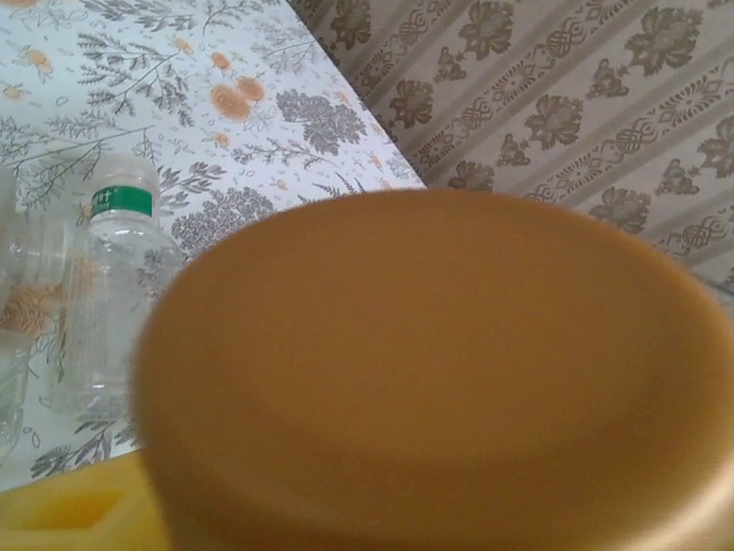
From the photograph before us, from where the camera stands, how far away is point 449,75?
0.628 meters

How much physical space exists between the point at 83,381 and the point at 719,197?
2.079ft

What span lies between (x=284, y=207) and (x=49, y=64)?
0.675 feet

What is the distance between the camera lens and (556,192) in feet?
2.026

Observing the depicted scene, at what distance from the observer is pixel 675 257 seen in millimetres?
576

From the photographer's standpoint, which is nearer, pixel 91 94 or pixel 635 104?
pixel 91 94

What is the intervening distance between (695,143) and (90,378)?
2.017 ft

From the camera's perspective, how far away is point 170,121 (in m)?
0.404

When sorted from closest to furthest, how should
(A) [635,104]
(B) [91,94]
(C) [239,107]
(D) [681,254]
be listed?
(B) [91,94] → (C) [239,107] → (A) [635,104] → (D) [681,254]

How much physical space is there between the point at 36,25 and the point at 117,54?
5.6cm

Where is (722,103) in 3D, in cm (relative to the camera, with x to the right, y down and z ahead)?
(37.5, -18.2, 49.6)

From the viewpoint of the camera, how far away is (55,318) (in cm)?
28.0

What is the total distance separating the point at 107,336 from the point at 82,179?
11.6 centimetres

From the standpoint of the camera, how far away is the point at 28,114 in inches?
12.87

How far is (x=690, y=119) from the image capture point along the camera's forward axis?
515mm

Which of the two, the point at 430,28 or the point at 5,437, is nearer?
the point at 5,437

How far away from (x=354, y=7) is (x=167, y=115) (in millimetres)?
378

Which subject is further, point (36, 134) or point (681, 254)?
point (681, 254)

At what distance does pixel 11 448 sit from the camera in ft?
0.775

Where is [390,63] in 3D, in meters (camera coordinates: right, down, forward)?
(0.033, -0.295, 0.664)

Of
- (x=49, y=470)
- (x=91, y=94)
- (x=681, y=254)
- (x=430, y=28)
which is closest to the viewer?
(x=49, y=470)

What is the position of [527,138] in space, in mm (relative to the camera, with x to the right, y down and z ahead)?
(206, -175, 610)

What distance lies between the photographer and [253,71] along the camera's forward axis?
0.507 metres
